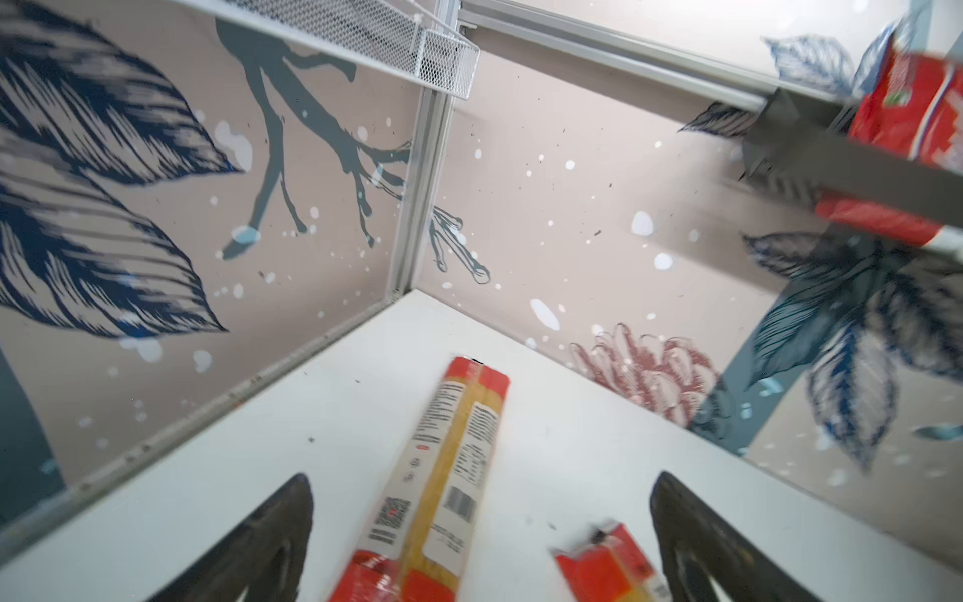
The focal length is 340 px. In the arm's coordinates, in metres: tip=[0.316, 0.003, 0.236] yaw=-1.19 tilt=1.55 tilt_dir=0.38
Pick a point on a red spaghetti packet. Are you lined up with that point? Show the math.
Red spaghetti packet: pixel (607, 569)
Where the gripper would land, going straight down: below the image
Gap right in the image ~ 0.185 m
Gap up in the image ~ 0.094 m
Image right, in the arm's axes = (cos(yaw), sin(yaw)) = (cos(-1.19), sin(-1.19)) = (0.372, -0.928)
Image up, in the arm's axes = (-sin(yaw), cos(yaw)) = (0.928, 0.372)
Move = gap right * image right + gap up * image up = 0.185 * (0.372, -0.928) + 0.094 * (0.928, 0.372) = (0.156, -0.137) m
Goal = tip + move = (0.316, 0.003) + (0.156, -0.137) = (0.472, -0.134) m
Length of the move = sqrt(0.156**2 + (-0.137)**2) = 0.208 m
Lined up (within 0.02 m)? 0.208 >= 0.02, so no
